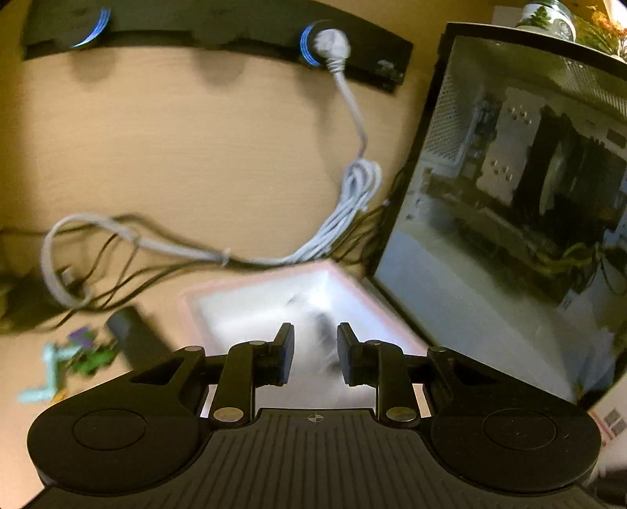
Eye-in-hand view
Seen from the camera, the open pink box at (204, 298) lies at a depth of 0.321 m.
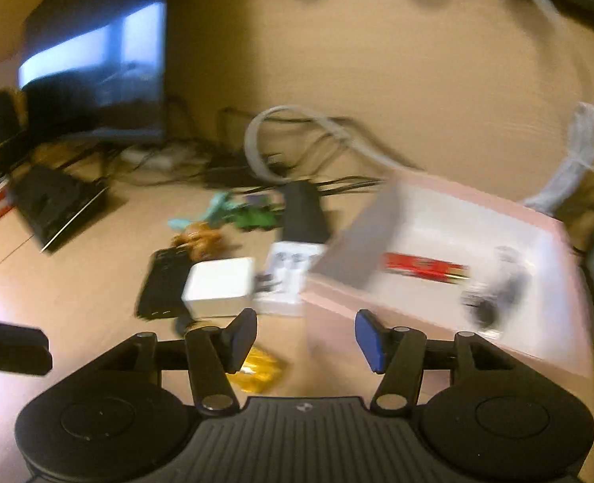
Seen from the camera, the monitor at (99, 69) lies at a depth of 0.346 m.
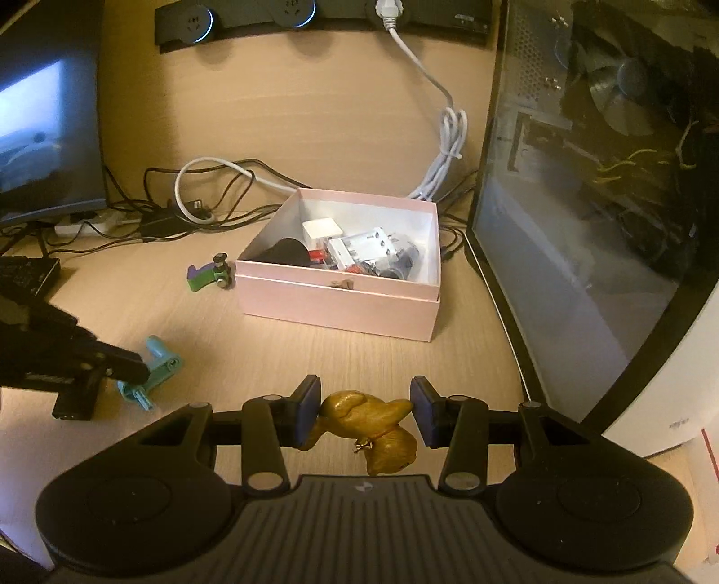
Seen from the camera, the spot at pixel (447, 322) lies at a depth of 0.371 m.
